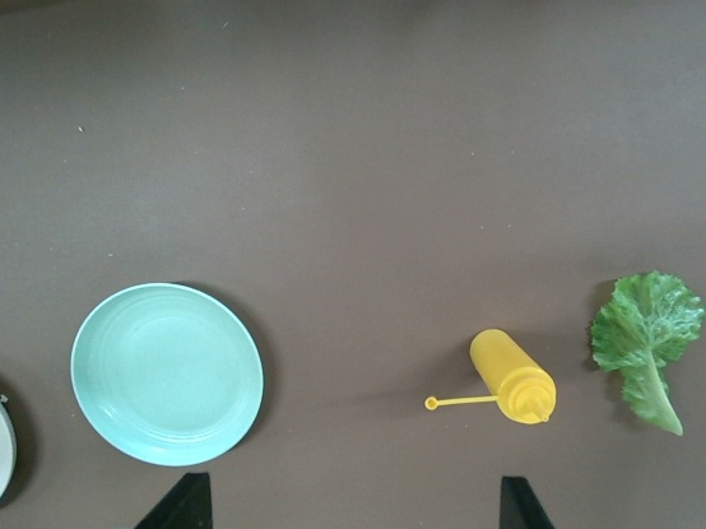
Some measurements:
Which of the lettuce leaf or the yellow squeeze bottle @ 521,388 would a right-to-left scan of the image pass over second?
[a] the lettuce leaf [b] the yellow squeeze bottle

[b]

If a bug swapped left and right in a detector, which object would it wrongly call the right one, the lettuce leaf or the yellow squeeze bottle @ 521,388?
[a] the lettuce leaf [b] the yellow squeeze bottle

[b]

